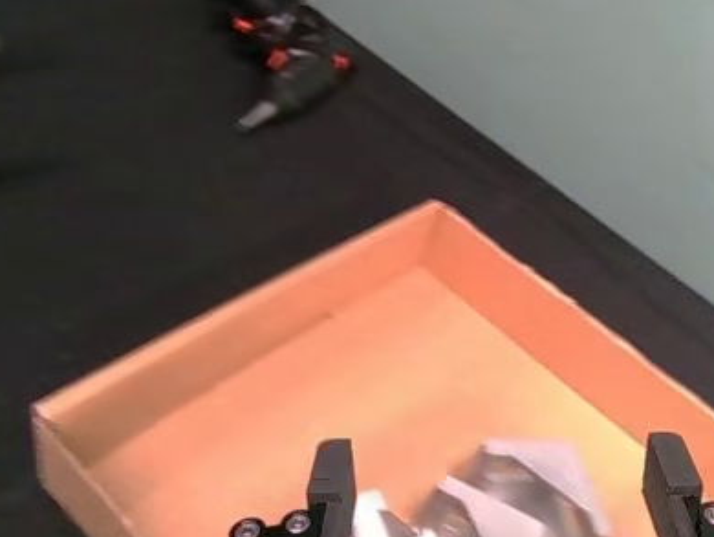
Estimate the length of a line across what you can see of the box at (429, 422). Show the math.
Real span: about 25.6 cm
Edges: (37, 447), (705, 405)
Apparent span = sqrt((705 - 37)^2 + (447 - 405)^2) = 669 px
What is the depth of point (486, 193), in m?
0.452
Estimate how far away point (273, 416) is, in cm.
28.2
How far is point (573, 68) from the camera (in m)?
0.757
